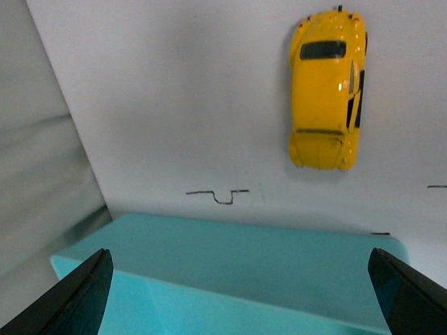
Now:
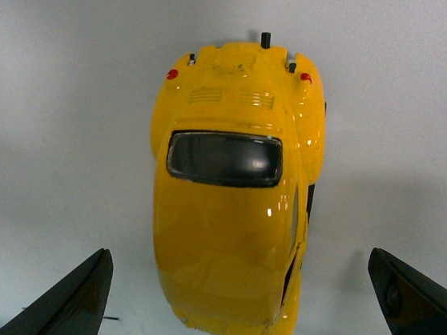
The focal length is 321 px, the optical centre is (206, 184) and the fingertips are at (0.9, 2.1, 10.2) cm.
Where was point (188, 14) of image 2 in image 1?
[305, 2]
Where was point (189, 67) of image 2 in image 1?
[307, 22]
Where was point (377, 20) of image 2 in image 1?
out of view
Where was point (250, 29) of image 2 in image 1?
[333, 5]
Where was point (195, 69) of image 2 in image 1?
[310, 22]
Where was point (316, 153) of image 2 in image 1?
[362, 53]
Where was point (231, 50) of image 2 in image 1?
[325, 12]
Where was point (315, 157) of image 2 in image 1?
[361, 55]
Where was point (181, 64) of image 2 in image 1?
[304, 22]
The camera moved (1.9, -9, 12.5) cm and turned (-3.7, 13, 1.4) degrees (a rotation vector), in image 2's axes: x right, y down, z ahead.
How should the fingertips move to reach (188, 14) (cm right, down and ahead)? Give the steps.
Same point in image 1: (305, 2)
Lens distortion: small
With the camera's turn undone = (305, 2) rotated by (3.7, -13, -1.4) degrees = (227, -20)
Disparity in x = 227 - 188 = 39 px
Pixels from centre = 227 - 206 = 21 px
Depth = (focal length * move right - pixels from centre * move ahead) / disparity = (321 * 1.9 - 21 * 12.5) / 39 = (609.9 - 262.5) / 39 = 347.4 / 39 = 8.9 cm
Right of the camera = (x - centre x) * depth / focal length = (188 - 206) * 8.9 / 321 = -0.5 cm
Down from the camera = (y - centre y) * depth / focal length = (14 - 184) * 8.9 / 321 = -4.7 cm
From the fingertips = (right, down, depth) - fingertips = (-0.5, -4.7, 8.9) - (0.9, 2.1, 10.2) = (-1.4, -6.8, -1.3) cm
Between the fingers? no
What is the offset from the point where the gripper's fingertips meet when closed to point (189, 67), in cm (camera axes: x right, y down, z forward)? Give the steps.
Same point in image 1: (307, 22)
Lens distortion: small
With the camera's turn undone = (307, 22) rotated by (3.7, -13, -1.4) degrees = (229, 1)
Disparity in y = 1 - 67 = -66 px
Pixels from centre = 1 - 184 = -183 px
Depth = (focal length * move down - pixels from centre * move ahead) / disparity = (321 * (-9) - (-183) * 12.5) / (-66) = (-2889 - (-2287.5)) / (-66) = -601.5 / (-66) = 9.1 cm
Right of the camera = (x - centre x) * depth / focal length = (189 - 206) * 9.1 / 321 = -0.5 cm
Down from the camera = (y - centre y) * depth / focal length = (67 - 184) * 9.1 / 321 = -3.3 cm
From the fingertips = (right, down, depth) - fingertips = (-0.5, -3.3, 9.1) - (0.9, 2.1, 10.2) = (-1.4, -5.4, -1.1) cm
Between the fingers? no
